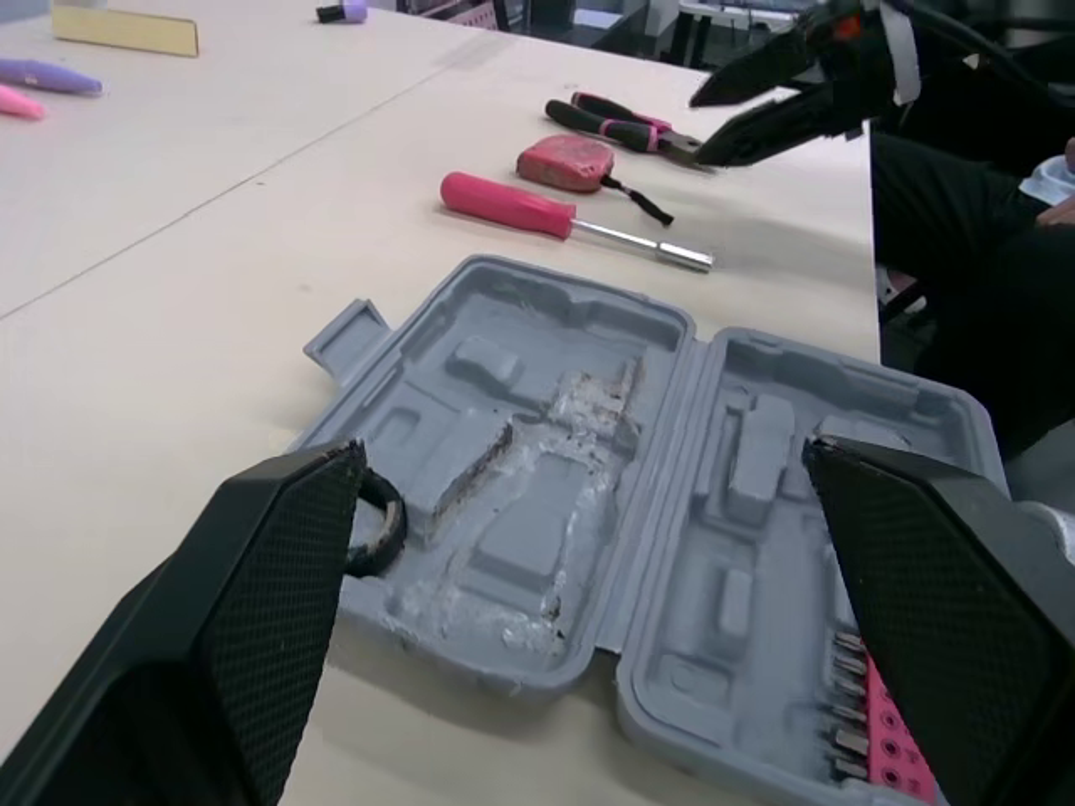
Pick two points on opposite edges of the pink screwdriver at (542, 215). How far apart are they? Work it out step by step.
True size ≈ 17.3 cm
Opposite edges: (440, 187), (712, 262)
Size in the image = √((712 − 440)² + (262 − 187)²) = 282 px
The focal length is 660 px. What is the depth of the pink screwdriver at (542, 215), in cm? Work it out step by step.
Distance from the camera = focal length × true size / size in the image = 660 × 17.3 / 282 = 40.5 cm
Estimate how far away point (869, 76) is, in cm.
33.4
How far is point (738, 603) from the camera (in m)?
0.211
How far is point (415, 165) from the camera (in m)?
0.466
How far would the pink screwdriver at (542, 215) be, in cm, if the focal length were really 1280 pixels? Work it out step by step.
Distance from the camera = focal length × true size / size in the image = 1280 × 17.3 / 282 = 78.5 cm
